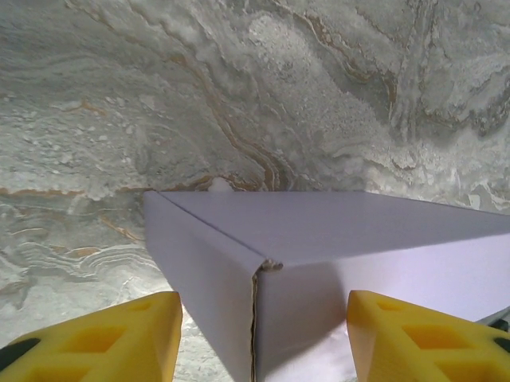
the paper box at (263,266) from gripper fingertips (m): 0.020
